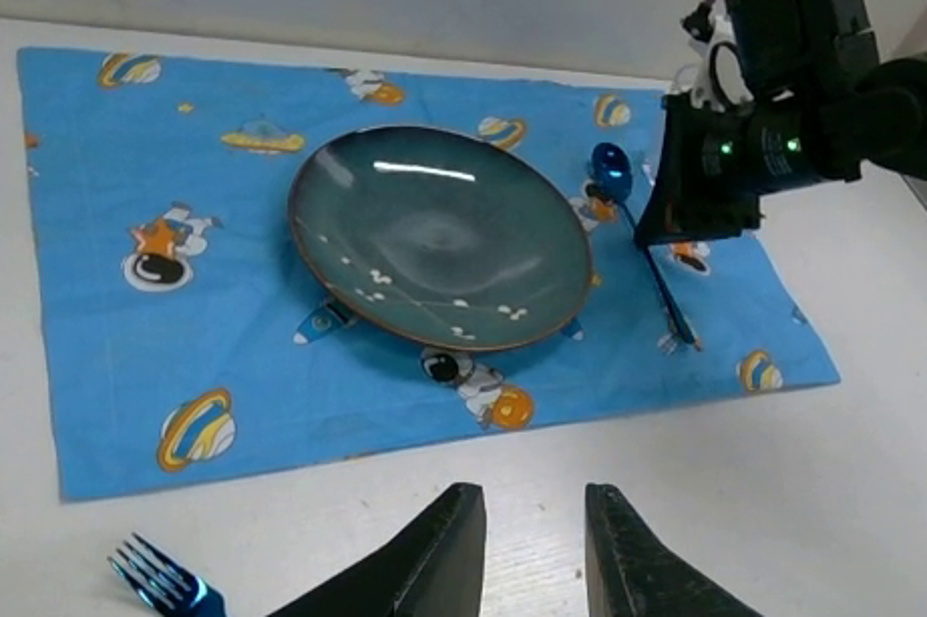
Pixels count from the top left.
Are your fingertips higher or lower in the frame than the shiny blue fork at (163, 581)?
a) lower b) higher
b
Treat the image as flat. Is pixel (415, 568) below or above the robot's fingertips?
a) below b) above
a
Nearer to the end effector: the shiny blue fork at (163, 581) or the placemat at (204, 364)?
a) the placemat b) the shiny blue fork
b
